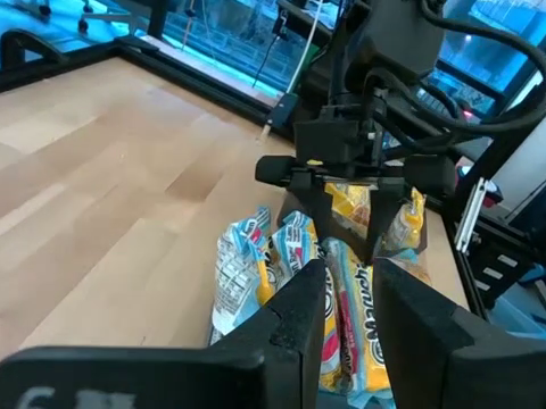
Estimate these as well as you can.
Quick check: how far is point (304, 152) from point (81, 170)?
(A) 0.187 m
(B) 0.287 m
(B)
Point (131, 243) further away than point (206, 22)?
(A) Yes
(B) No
(B)
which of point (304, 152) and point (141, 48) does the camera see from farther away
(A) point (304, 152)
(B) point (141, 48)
(B)
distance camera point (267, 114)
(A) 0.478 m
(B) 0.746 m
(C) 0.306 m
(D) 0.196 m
(B)
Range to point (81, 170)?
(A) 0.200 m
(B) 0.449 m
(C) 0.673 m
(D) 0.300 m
(B)
